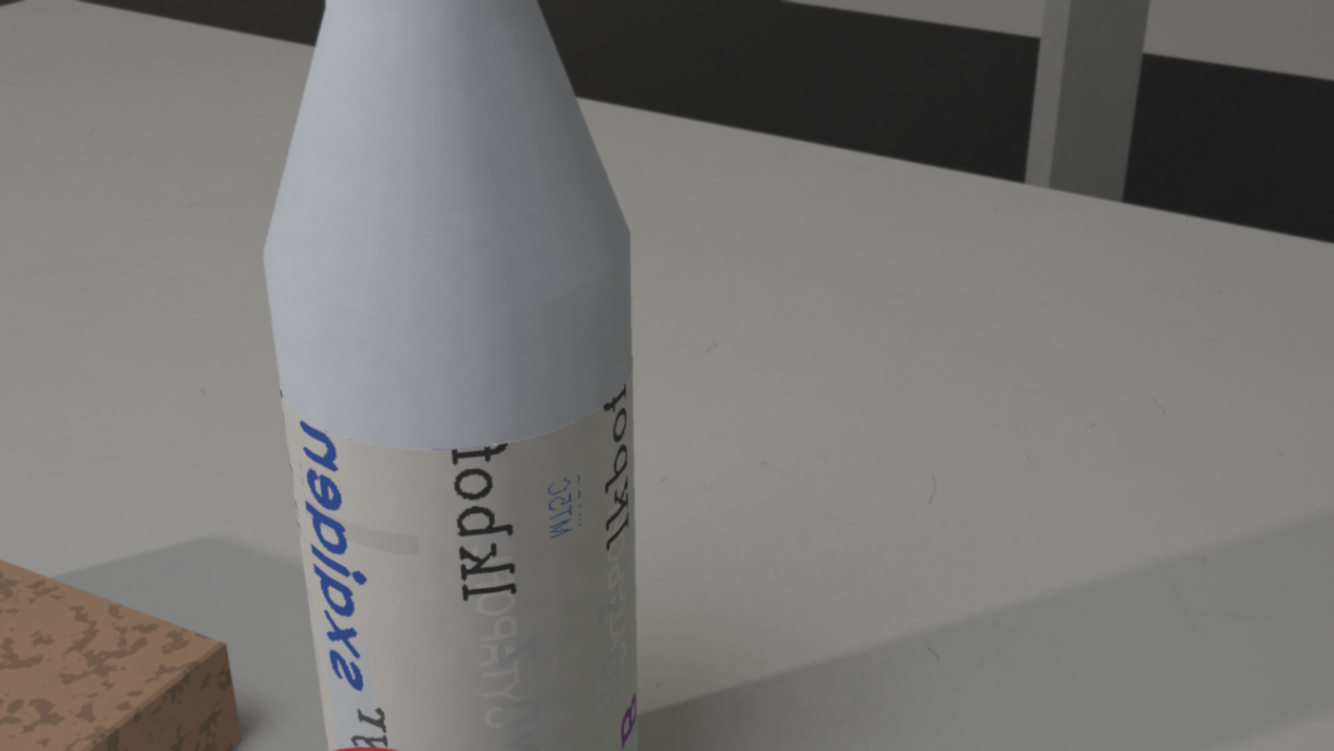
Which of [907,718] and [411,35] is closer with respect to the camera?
[411,35]

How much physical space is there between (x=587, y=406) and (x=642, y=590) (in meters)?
0.163

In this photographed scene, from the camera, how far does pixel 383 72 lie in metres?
0.223

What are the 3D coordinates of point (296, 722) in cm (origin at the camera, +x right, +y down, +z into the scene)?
(-8.6, 8.0, 35.5)

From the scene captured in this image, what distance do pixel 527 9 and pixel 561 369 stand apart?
5.5 centimetres

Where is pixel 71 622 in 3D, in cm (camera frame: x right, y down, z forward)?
(-13.3, 5.5, 34.1)

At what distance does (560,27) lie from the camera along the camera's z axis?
441.2cm

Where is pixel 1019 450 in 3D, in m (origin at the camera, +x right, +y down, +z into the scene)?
(0.107, 0.023, 0.466)

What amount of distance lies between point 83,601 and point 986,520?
0.238 meters

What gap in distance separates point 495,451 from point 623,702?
0.069 metres

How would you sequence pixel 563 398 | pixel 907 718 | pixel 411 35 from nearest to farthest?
pixel 411 35
pixel 563 398
pixel 907 718

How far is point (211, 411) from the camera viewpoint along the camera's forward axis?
49.0cm

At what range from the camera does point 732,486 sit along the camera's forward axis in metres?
0.448

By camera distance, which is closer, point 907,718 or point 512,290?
point 512,290

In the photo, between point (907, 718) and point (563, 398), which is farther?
point (907, 718)

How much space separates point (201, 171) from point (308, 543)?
47.0cm

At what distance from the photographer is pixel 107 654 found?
0.331 metres

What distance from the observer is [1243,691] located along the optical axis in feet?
1.195

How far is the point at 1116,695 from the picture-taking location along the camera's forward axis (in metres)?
0.363

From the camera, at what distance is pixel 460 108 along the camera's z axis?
0.224 m

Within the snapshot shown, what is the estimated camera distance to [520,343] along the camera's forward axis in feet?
0.764

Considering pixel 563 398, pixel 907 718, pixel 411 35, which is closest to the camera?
pixel 411 35
